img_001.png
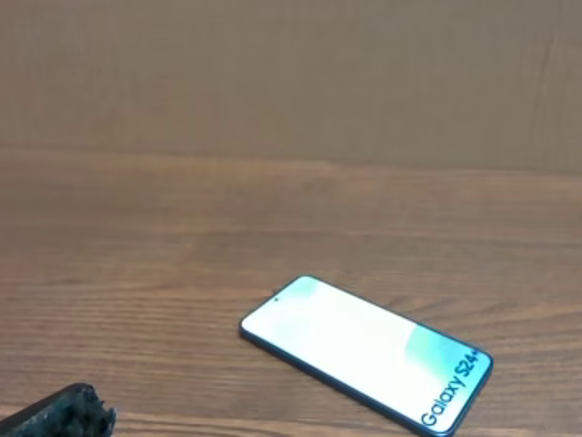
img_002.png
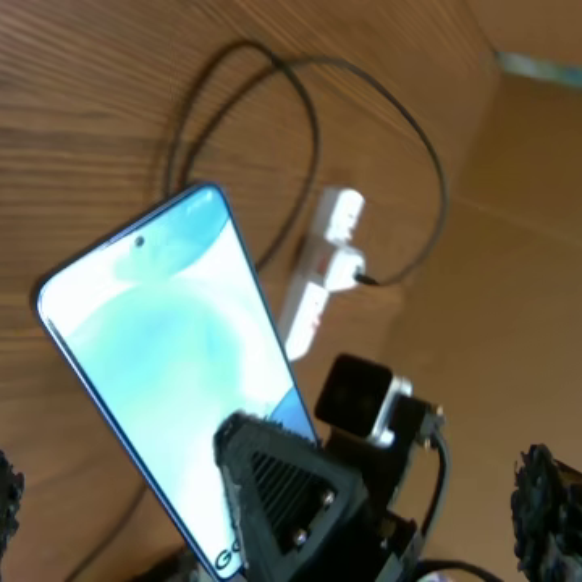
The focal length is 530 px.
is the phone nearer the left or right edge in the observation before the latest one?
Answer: right
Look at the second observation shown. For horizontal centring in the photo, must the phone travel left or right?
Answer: right
